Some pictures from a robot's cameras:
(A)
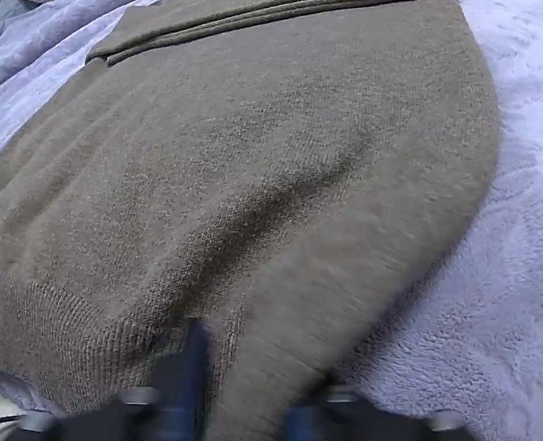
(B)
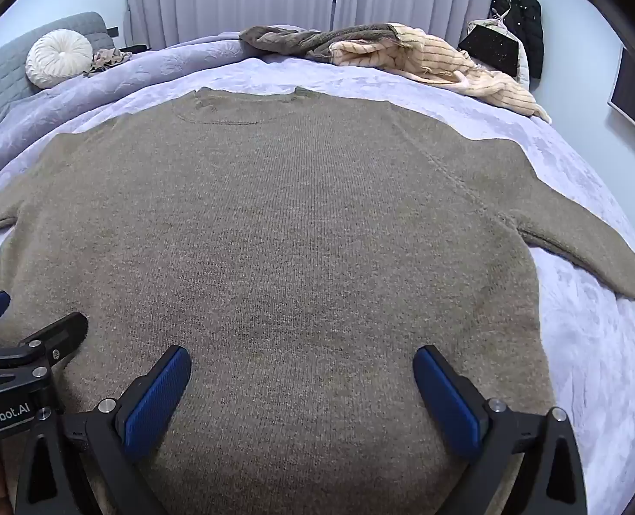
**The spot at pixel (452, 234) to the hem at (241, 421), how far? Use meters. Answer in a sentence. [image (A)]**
distance from the spot at pixel (452, 234) to the hem at (241, 421) is roughly 0.089 meters

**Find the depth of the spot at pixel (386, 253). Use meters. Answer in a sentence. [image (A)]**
The camera is separated from the spot at pixel (386, 253) by 0.106 meters.

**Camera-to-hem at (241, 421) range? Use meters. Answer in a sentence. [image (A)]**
Seen from the camera, the hem at (241, 421) lies at a depth of 0.089 meters.

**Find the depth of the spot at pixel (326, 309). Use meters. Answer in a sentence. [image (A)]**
Along the camera's viewing axis, the spot at pixel (326, 309) is 0.102 meters out.

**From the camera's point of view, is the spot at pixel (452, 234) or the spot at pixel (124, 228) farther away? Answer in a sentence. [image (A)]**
Of the spot at pixel (124, 228) and the spot at pixel (452, 234), the one sitting further away is the spot at pixel (124, 228).

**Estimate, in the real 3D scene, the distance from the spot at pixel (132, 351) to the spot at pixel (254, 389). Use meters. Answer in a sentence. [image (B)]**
distance from the spot at pixel (132, 351) to the spot at pixel (254, 389) is roughly 0.053 meters

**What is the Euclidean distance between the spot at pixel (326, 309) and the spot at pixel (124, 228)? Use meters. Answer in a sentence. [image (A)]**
A straight line from the spot at pixel (326, 309) to the spot at pixel (124, 228) would be 0.104 meters long.

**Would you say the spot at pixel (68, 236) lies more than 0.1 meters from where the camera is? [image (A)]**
Yep.

